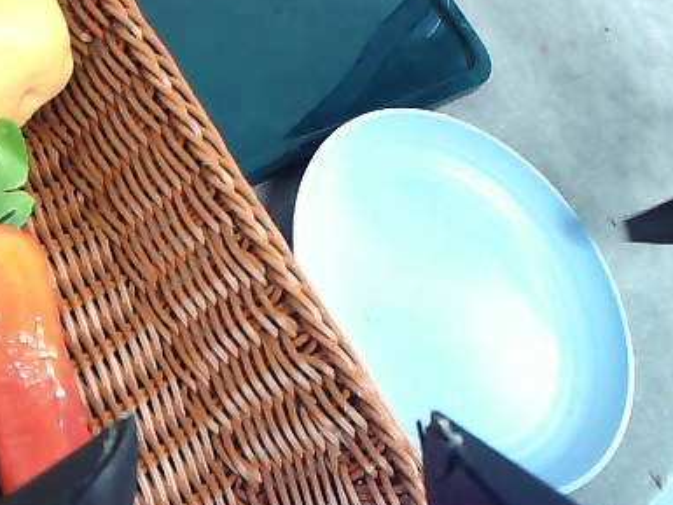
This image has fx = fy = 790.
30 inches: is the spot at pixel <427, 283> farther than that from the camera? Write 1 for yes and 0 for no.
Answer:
0
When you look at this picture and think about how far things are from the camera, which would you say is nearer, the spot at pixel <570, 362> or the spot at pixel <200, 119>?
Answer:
The spot at pixel <200, 119>.
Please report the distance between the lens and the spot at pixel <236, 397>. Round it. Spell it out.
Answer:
Eleven inches.
